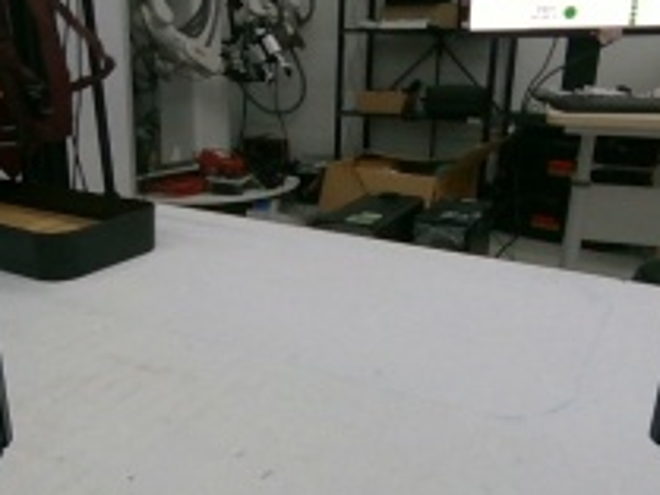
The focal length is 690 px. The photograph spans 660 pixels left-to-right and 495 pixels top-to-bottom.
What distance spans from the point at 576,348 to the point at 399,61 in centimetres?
319.5

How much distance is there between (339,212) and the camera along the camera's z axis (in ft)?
5.862

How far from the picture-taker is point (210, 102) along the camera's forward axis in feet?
10.501

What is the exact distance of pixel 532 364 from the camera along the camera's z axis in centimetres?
31.1

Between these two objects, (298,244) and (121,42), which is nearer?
(298,244)

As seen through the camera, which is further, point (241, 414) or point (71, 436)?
point (241, 414)

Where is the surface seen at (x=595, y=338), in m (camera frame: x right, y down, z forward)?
(0.126, 0.045, 0.342)

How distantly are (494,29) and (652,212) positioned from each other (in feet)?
2.017

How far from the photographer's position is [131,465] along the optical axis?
0.221m

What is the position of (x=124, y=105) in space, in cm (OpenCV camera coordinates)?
(-80.0, -55.2, 263.0)

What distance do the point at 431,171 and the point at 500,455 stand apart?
2.572m

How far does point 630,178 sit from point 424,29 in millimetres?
1081

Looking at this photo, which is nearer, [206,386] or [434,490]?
[434,490]

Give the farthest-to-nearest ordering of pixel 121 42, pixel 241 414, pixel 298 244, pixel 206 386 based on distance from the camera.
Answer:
pixel 121 42, pixel 298 244, pixel 206 386, pixel 241 414

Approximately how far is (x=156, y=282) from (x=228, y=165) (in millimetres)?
2732

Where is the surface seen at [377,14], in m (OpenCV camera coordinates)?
(0.212, -1.097, 3.335)

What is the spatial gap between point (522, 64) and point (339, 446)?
120.84 inches

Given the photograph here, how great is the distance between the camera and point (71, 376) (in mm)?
279

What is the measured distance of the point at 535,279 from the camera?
426mm

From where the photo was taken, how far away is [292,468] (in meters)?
0.226

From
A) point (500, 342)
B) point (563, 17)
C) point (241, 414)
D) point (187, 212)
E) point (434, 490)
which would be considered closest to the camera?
point (434, 490)

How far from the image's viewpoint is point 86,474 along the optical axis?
215 millimetres

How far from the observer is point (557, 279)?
0.427 meters
